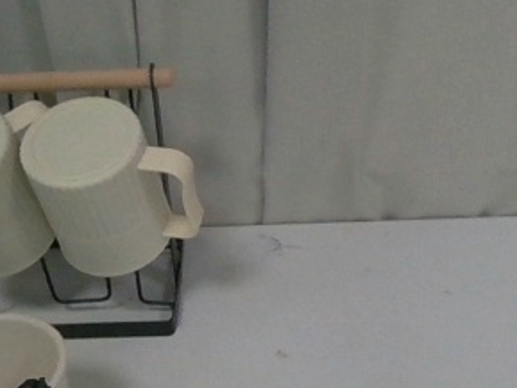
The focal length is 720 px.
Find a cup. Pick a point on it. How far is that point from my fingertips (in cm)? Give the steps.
Where the fingertips would meet: at (310, 383), depth ≈ 10.0 cm
Cup: at (93, 168), depth ≈ 40.3 cm
Forward = object depth − fingertip depth = 40.3 − 10.0 = 30.3 cm
Right of the fingertips ≈ -9.9 cm
Down from the fingertips ≈ -5.3 cm
Total distance = √(forward² + right² + down²) = √(30.3² + (-9.9)² + (-5.3)²) = 32.3 cm
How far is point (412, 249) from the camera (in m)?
0.597
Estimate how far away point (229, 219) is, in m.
0.617
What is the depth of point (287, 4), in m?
0.495
